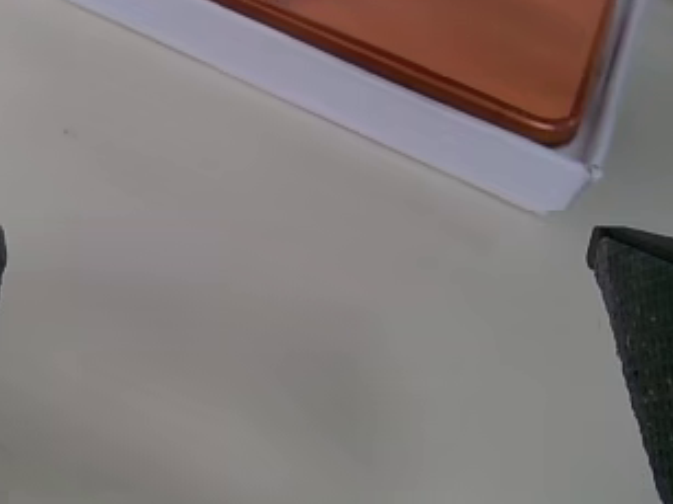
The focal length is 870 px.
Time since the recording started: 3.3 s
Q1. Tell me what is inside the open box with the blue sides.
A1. The box's sides are white, not blue; it holds a shiny copper-coloured object.

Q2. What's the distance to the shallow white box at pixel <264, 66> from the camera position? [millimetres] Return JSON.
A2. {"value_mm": 222}

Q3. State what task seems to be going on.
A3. Unclear; possibly moving something to or from a box.

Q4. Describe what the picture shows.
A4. A pale, smooth surface is seen from above, with part of an open container holding a glossy item at the top and dark, textured gripper parts at the edges.

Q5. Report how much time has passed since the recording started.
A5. 3.3 seconds have passed since the recording started.

